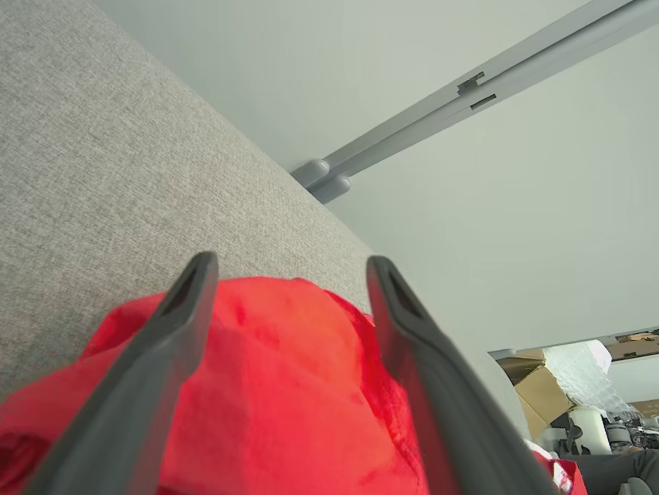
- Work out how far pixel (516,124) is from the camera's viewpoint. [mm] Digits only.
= 565
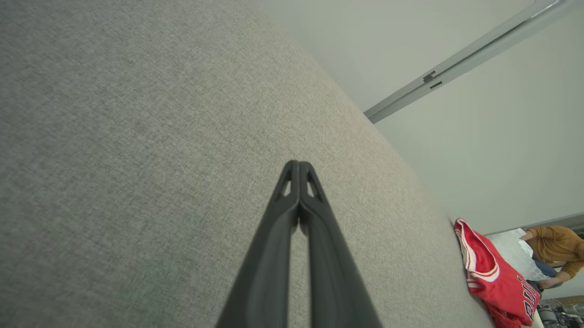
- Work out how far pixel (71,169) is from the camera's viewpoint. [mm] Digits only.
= 108
